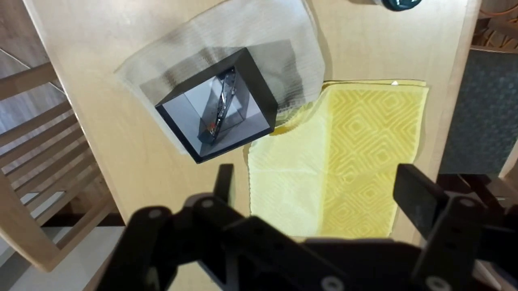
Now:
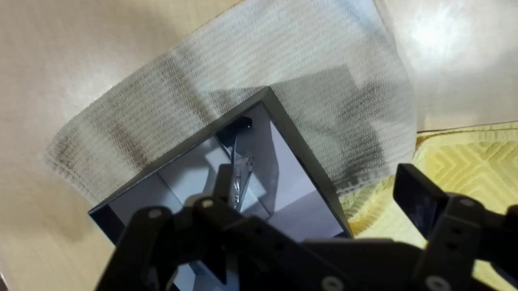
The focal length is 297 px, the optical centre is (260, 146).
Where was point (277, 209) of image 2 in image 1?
[247, 117]
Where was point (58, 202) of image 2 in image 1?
[123, 102]
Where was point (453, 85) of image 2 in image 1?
[348, 56]
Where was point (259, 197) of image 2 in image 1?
[237, 109]
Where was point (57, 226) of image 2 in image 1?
[122, 115]
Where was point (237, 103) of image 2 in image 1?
[228, 55]
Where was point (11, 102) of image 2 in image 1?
[99, 41]
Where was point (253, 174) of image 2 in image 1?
[235, 96]
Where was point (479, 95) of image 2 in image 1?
[362, 63]
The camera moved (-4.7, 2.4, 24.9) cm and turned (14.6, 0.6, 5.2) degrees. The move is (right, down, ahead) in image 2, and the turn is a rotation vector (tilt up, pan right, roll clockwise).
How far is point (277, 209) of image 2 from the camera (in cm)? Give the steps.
In image 1: (247, 117)
Lens distortion: small
Corrected for the turn = (247, 117) rotated by (-14.6, -0.6, -5.2) degrees = (245, 195)
Parallax in x = 245 - 277 = -32 px
Pixels from centre = 245 - 260 = -15 px
Depth = (focal length * move right - pixels from centre * move ahead) / parallax = (297 * (-4.7) - (-15) * 24.9) / (-32) = (-1395.9 - (-373.5)) / (-32) = -1022.4 / (-32) = 31.9 cm
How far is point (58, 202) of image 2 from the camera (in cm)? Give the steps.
In image 1: (123, 102)
Lens distortion: small
Corrected for the turn = (123, 102) rotated by (-14.6, -0.6, -5.2) degrees = (119, 191)
Parallax in x = 119 - 58 = 61 px
Pixels from centre = 119 - 260 = -141 px
Depth = (focal length * move right - pixels from centre * move ahead) / parallax = (297 * (-4.7) - (-141) * 24.9) / 61 = (-1395.9 - (-3510.9)) / 61 = 2115 / 61 = 34.7 cm
